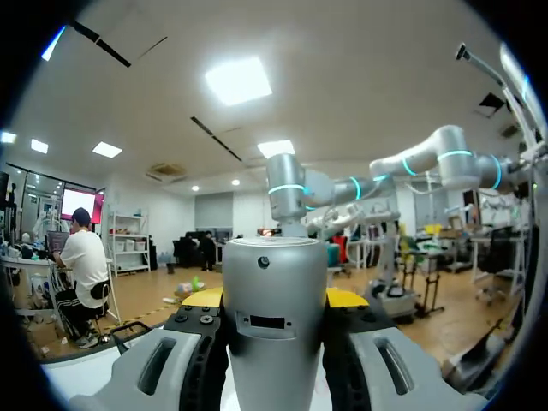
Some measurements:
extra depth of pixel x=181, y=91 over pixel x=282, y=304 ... 1.47 m.
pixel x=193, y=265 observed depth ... 5.03 m.
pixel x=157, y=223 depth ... 4.53 m.
